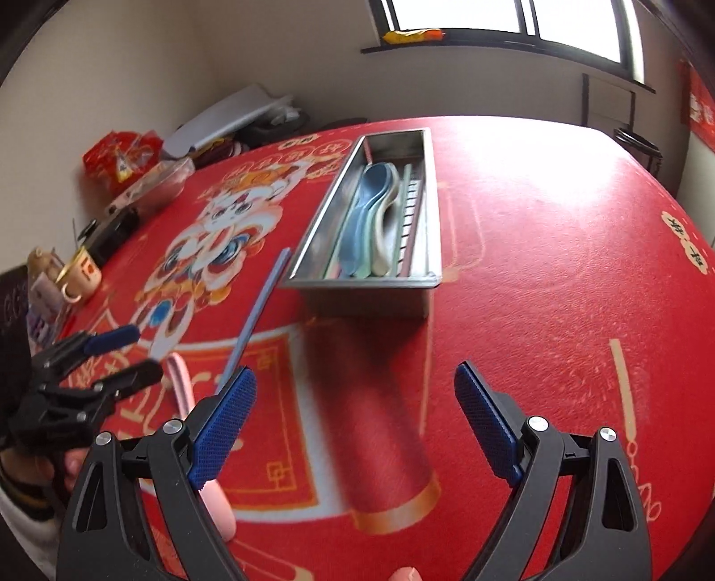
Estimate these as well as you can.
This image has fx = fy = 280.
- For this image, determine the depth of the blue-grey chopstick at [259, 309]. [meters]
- 0.215 meters.
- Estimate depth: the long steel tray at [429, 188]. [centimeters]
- 20.5 centimeters.
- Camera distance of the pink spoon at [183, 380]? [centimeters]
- 17.8 centimeters.
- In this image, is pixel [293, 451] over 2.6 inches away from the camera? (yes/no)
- Yes.
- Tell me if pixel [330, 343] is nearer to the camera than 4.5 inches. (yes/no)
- No.
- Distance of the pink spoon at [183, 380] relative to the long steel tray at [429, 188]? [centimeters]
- 24.7 centimeters.
